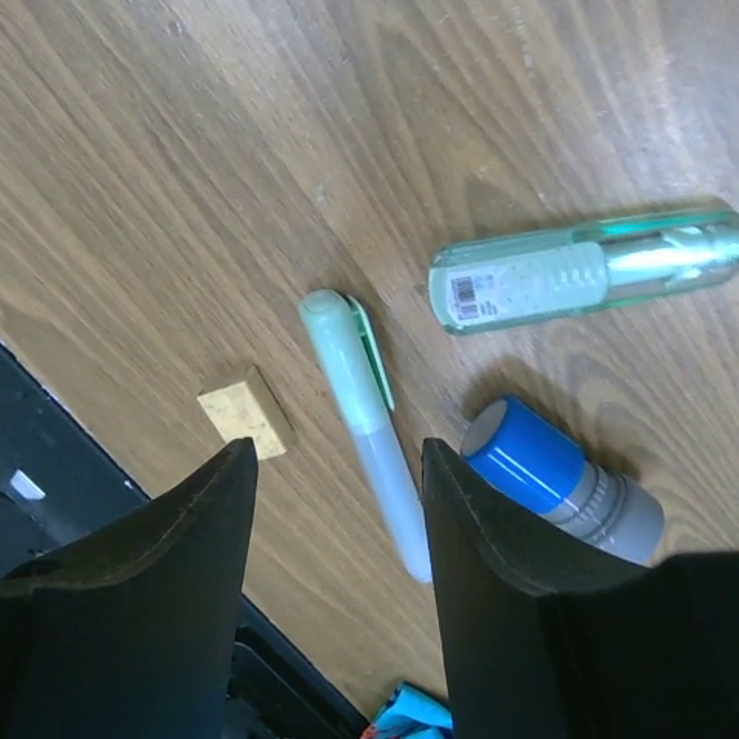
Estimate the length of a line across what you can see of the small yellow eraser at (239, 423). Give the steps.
True size ≈ 2.4 cm
Edge pixels: (220, 435), (276, 402)
Size in pixels = √((276 - 220)² + (435 - 402)²) = 65 px
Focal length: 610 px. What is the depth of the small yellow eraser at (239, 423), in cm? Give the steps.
Depth = focal length · true size / size in pixels = 610 · 2.4 / 65 = 22.5 cm
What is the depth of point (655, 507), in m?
0.194
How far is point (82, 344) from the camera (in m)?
0.230
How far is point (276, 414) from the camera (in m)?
0.221
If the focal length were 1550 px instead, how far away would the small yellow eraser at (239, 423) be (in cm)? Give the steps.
Depth = focal length · true size / size in pixels = 1550 · 2.4 / 65 = 57.2 cm
